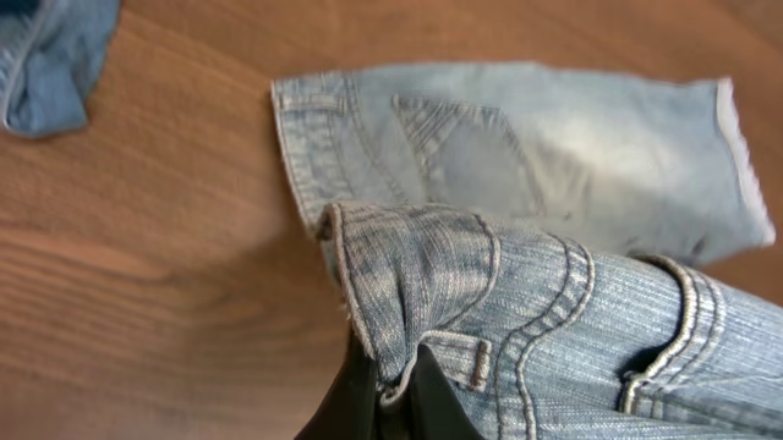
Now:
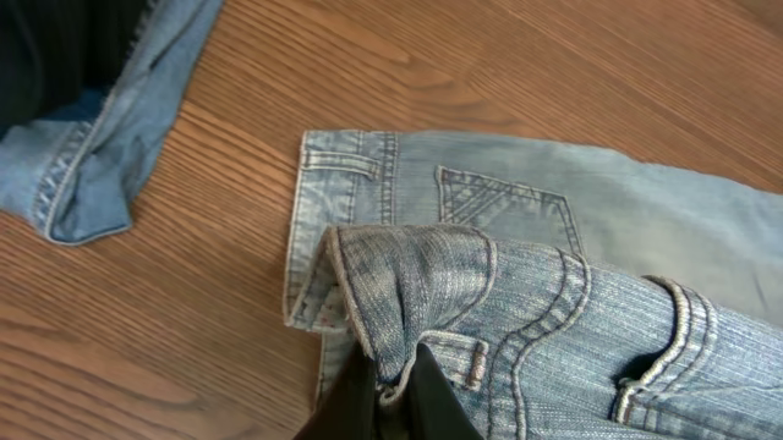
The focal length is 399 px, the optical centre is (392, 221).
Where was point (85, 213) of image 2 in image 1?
[39, 107]
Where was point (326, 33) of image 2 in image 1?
out of view
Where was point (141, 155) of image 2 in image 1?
[87, 56]
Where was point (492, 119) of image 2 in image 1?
[414, 26]
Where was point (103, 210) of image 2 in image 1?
[57, 105]
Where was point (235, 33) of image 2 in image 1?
out of view
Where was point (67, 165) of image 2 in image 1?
[14, 60]
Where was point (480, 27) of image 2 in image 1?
out of view
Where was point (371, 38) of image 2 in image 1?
out of view
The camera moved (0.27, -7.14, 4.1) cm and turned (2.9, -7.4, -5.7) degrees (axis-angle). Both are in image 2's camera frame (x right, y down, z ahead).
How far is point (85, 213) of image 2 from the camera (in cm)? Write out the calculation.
Same point in image 1: (39, 107)
Lens distortion: small
Corrected for the turn = (39, 107) rotated by (-2.9, 7.4, 5.7) degrees = (136, 110)
Disparity in y = 110 - 213 = -103 px
Pixels from centre = 110 - 221 = -111 px
Depth = (focal length * move down - pixels from centre * move ahead) / disparity = (399 * (-7.14) - (-111) * 4.1) / (-103) = (-2848.86 - (-455.1)) / (-103) = -2393.76 / (-103) = 23.2 cm
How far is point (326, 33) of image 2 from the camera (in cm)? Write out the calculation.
Same point in image 1: out of view, so can't triangulate
Depth by eye ~ 30.3 cm
